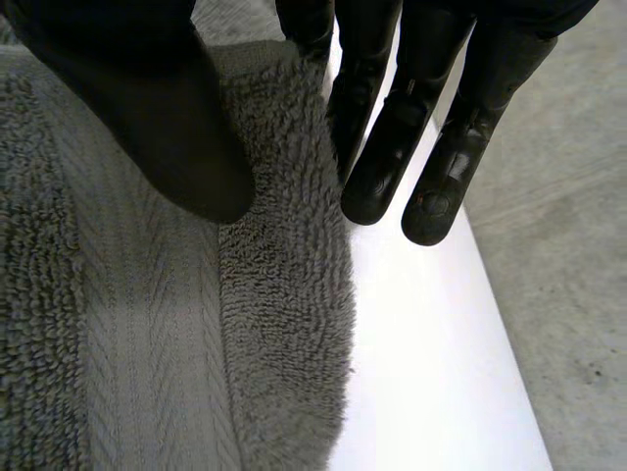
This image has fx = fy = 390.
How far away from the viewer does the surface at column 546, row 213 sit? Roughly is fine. Relative to the camera, the surface at column 546, row 213 sits at a depth of 0.48 m.
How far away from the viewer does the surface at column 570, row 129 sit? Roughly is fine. Relative to the camera, the surface at column 570, row 129 sits at a depth of 0.48 m.
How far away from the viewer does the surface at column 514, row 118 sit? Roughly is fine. Relative to the camera, the surface at column 514, row 118 sits at a depth of 0.53 m.
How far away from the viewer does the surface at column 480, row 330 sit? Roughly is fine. Relative to the camera, the surface at column 480, row 330 sits at a depth of 0.44 m.
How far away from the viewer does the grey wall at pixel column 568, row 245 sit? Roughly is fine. Relative to the camera, the grey wall at pixel column 568, row 245 sits at a depth of 0.46 m.
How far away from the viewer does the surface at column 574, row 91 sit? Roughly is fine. Relative to the camera, the surface at column 574, row 91 sits at a depth of 0.49 m.
